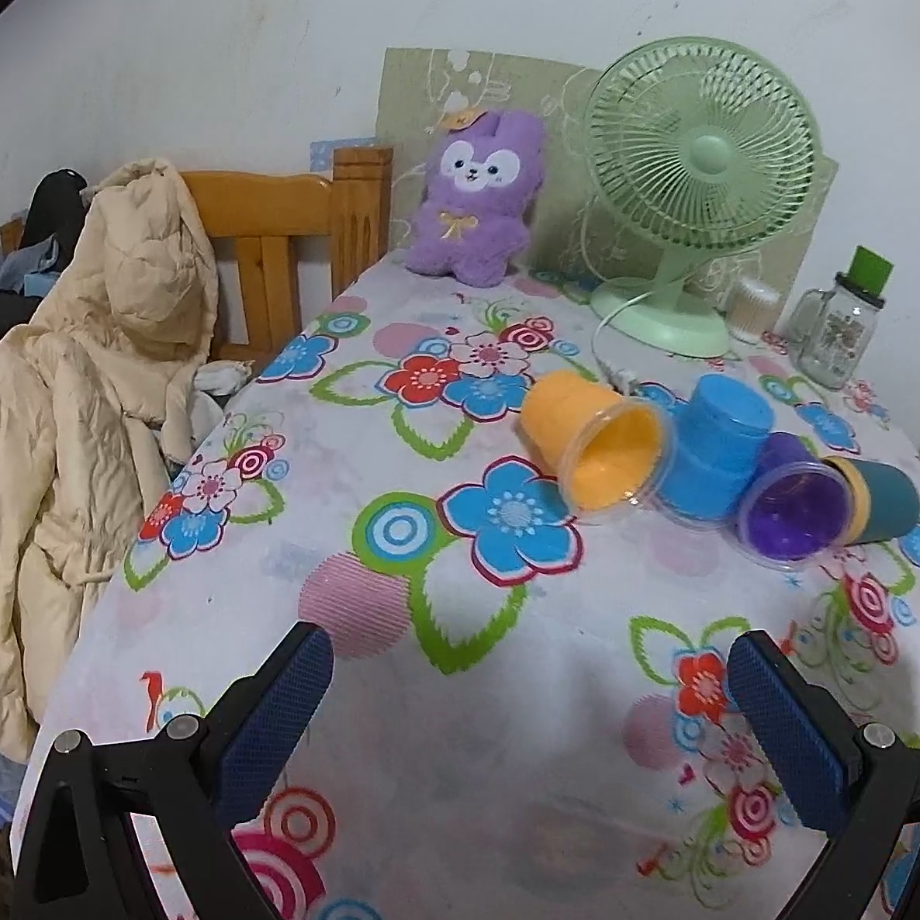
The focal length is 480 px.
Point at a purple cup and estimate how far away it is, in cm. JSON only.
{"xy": [794, 510], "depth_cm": 30.3}
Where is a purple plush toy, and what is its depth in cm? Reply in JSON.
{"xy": [484, 170], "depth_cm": 43.8}
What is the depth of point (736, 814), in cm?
16.7
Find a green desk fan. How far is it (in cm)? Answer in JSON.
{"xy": [700, 139], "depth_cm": 29.0}
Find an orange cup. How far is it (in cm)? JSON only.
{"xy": [627, 457], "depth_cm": 29.6}
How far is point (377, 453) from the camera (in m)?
0.294
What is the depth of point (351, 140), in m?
0.469
